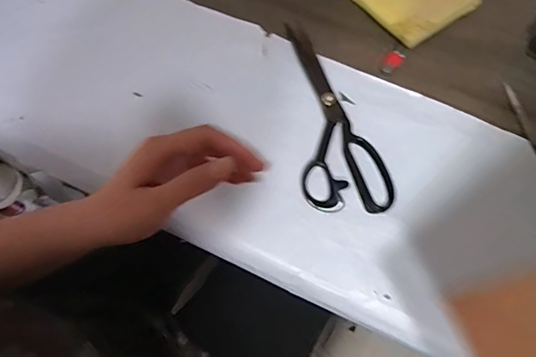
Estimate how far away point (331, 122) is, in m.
0.50
